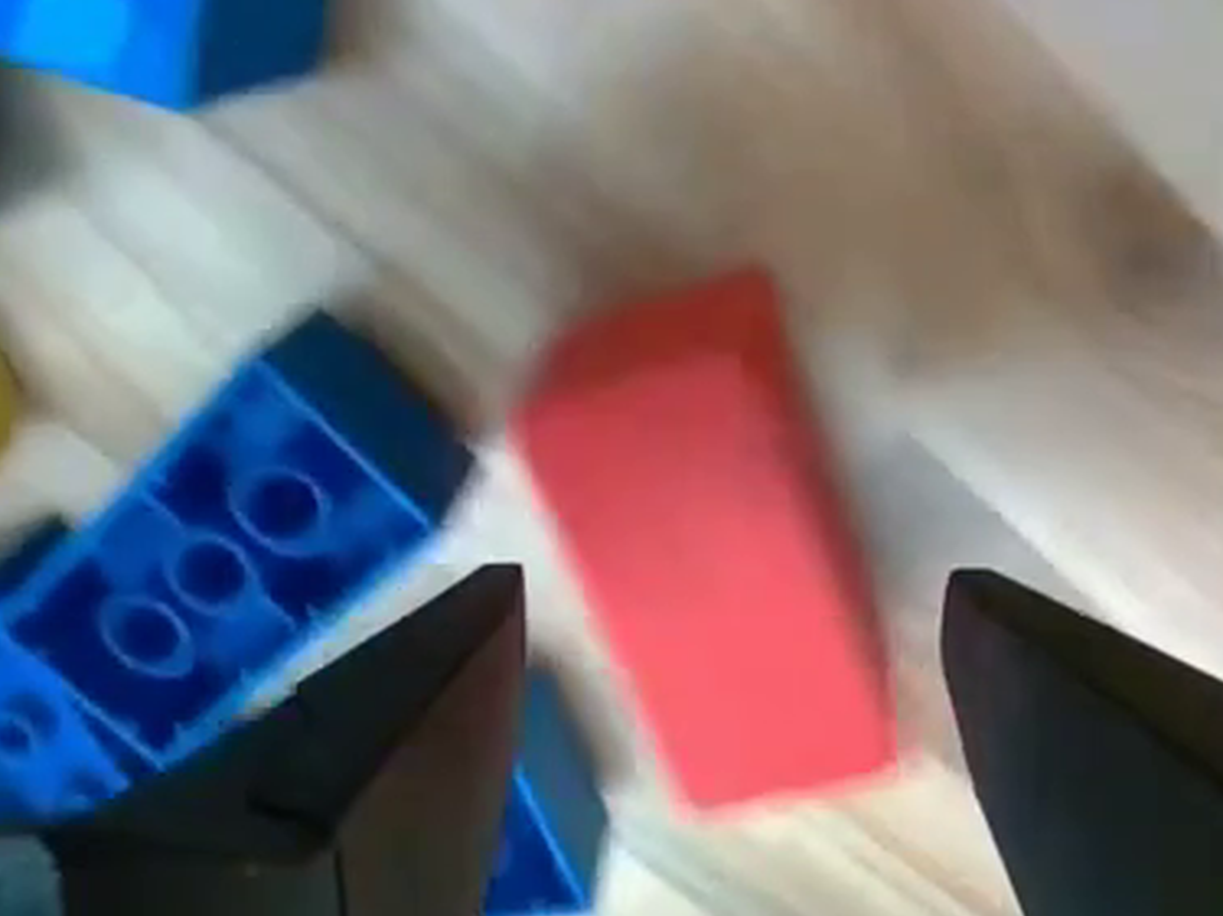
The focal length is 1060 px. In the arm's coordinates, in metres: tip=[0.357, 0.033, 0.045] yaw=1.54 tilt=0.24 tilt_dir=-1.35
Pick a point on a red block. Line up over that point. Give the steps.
Red block: pixel (712, 539)
Going straight down, the gripper lands at: (757, 564)
Error right in the image ≈ -0.004 m
Error up in the image ≈ 0.003 m
Image right, in the arm's axes = (cos(yaw), sin(yaw)) = (cos(1.54), sin(1.54)) = (0.031, 1.000)
Image up, in the arm's axes = (-sin(yaw), cos(yaw)) = (-1.000, 0.031)
Move = error right × image right + error up × image up = -0.004 × (0.031, 1.000) + 0.003 × (-1.000, 0.031) = (-0.003, -0.004) m
New position = tip + move = (0.357, 0.033) + (-0.003, -0.004) = (0.354, 0.029) m
Distance to move = √((-0.003)² + (-0.004)²) = 0.005 m
Lined up before moving (within 0.02 m)? 0.005 < 0.02, so yes
